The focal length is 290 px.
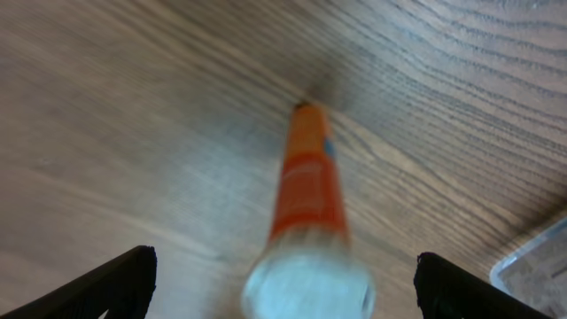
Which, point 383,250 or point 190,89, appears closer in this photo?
point 190,89

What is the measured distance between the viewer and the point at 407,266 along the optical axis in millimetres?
246

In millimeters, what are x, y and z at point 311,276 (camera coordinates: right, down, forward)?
(7, 29, 72)

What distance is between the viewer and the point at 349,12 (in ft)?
0.539

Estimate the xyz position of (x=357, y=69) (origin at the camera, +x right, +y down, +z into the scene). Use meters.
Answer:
(0.045, -0.056, 0.178)

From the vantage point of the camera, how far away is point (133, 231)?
252mm

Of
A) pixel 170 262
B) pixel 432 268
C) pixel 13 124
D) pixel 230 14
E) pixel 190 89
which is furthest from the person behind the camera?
pixel 170 262

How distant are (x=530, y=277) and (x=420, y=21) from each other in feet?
0.659

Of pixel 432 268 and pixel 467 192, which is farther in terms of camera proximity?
pixel 467 192

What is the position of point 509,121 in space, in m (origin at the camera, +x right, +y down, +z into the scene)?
(0.146, -0.025, 0.185)

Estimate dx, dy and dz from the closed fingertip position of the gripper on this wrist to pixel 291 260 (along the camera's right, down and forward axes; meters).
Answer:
(0.003, -0.009, -0.023)

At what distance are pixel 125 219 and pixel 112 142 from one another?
0.073 m

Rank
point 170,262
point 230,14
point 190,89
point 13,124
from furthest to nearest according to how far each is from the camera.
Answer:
point 170,262 > point 13,124 > point 190,89 > point 230,14

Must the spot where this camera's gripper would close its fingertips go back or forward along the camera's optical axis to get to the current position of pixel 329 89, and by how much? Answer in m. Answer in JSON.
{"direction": "forward", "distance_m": 0.089}

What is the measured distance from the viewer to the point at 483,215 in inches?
8.58

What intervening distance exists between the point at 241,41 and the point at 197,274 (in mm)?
211

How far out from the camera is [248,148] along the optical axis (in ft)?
0.681

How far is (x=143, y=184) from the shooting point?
22.8 centimetres

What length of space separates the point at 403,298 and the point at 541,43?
222 mm

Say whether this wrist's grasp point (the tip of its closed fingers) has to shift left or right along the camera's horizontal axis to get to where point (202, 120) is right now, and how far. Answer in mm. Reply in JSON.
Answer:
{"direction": "left", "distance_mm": 56}

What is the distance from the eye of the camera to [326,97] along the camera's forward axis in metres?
0.187

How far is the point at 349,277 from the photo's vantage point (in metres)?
0.072

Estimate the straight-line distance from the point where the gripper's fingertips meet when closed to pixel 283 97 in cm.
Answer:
12.0

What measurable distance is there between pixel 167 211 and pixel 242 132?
98 millimetres

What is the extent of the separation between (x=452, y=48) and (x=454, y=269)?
143 mm

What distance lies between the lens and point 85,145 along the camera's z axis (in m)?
0.217

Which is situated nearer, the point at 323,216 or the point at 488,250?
the point at 323,216
